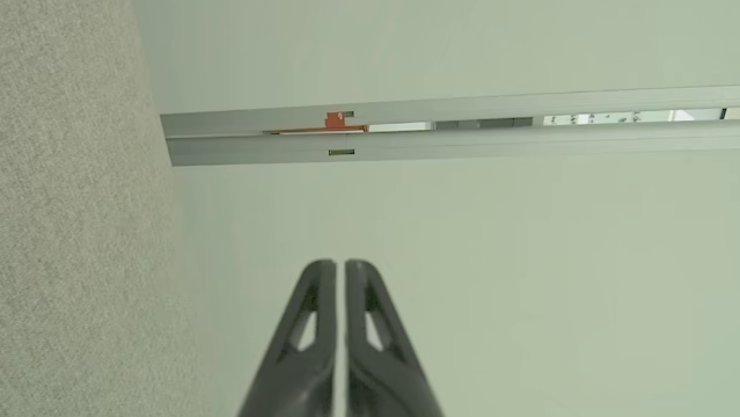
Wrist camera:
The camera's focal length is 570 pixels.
Question: Between the pale wall panel near 564,335 and point 52,236, which is nearer the lens?
Answer: point 52,236

Question: Please report the distance between the lens and point 665,372. Roughly is fine.
Answer: 96cm

Question: Is distance camera to point 431,331 smaller than 140cm?
Answer: yep

Question: What's farther from the viewpoint: point 19,118 or point 481,214?
Answer: point 481,214

Question: depth of point 689,140
Roughly is fine.
Answer: 77cm

Question: depth of point 463,109
Roughly is fine.
Answer: 74cm

